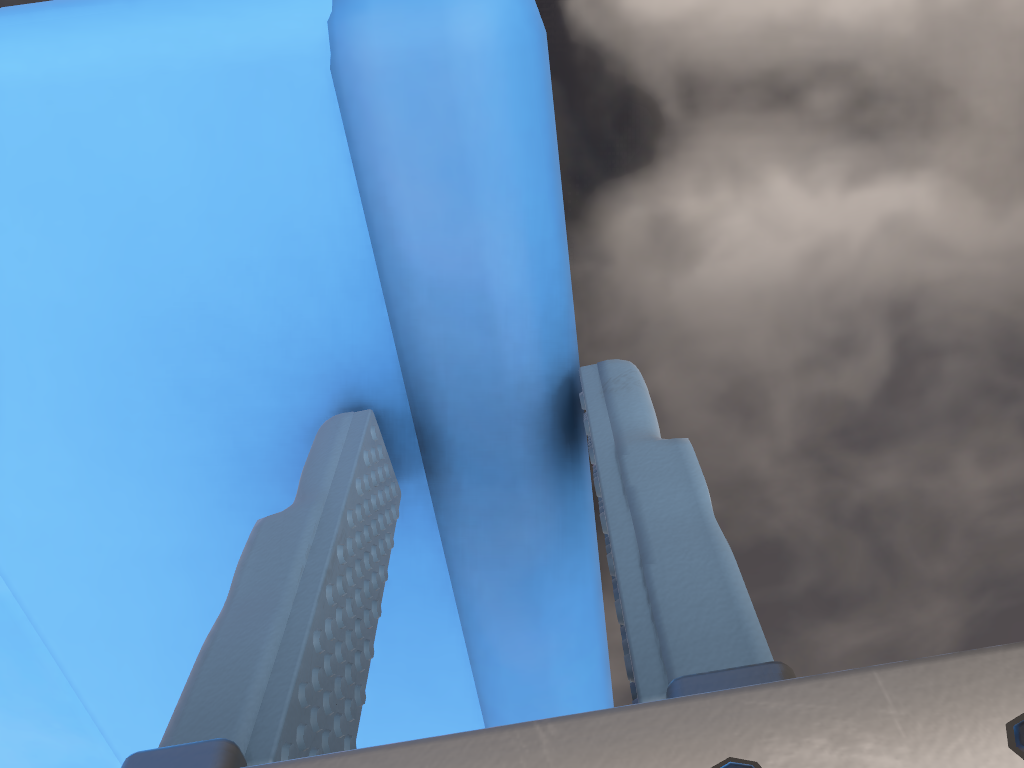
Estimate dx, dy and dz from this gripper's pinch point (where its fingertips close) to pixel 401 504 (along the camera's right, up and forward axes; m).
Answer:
(-0.017, -0.015, 0.012)

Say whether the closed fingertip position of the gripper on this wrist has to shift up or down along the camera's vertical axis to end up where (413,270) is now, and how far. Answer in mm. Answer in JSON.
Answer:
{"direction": "up", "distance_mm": 27}

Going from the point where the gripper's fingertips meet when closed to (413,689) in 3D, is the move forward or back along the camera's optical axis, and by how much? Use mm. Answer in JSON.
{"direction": "forward", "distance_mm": 44}

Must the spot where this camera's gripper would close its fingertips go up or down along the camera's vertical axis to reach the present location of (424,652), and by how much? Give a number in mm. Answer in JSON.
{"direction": "down", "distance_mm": 53}

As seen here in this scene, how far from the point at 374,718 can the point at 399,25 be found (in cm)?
16.3

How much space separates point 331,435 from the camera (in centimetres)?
14.4

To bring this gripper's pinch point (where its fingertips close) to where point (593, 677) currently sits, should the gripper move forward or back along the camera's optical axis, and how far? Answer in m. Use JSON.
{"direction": "forward", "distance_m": 0.035}

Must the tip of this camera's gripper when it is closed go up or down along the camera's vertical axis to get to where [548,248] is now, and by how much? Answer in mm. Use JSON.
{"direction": "up", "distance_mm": 31}

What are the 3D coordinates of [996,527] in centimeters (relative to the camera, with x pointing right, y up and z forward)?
(14.1, -4.2, 24.2)

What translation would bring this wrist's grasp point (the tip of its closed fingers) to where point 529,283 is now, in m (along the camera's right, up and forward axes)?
(0.008, 0.025, -0.020)

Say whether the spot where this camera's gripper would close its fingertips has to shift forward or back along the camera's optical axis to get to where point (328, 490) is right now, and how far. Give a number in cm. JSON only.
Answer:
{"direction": "back", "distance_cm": 2.5}

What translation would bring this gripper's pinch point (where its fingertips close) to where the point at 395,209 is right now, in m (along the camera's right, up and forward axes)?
(-0.013, 0.036, -0.027)

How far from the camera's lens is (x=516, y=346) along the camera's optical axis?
0.139 metres

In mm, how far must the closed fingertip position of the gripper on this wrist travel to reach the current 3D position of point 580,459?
20

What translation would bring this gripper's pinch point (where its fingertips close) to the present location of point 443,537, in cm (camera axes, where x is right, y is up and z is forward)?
(-0.9, -2.2, 1.4)

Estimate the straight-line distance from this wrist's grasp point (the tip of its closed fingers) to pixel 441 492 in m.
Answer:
0.016

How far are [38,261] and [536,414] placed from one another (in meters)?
0.091

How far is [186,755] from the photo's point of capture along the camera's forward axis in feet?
0.274

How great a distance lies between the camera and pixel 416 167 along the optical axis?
12.3 cm

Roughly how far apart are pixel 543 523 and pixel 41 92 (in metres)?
0.111
